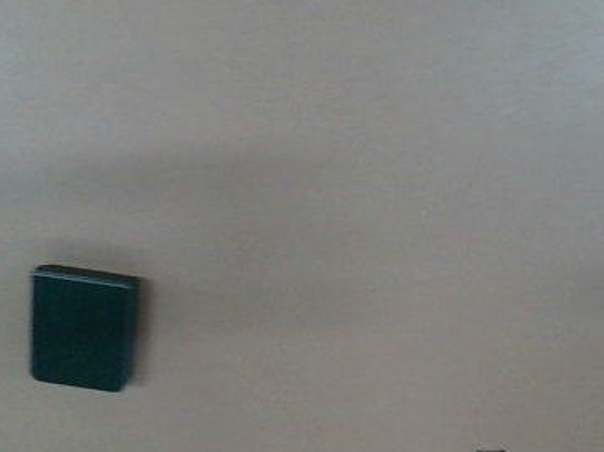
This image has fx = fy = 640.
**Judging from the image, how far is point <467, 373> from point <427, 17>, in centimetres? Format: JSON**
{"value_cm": 24.2}

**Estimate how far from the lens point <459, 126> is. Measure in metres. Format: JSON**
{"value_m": 0.413}

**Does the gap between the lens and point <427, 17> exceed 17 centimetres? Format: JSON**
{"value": true}

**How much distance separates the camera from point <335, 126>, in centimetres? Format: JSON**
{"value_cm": 42.1}

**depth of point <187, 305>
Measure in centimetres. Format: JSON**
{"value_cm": 45.7}

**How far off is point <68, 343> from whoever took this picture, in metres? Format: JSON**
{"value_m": 0.454}

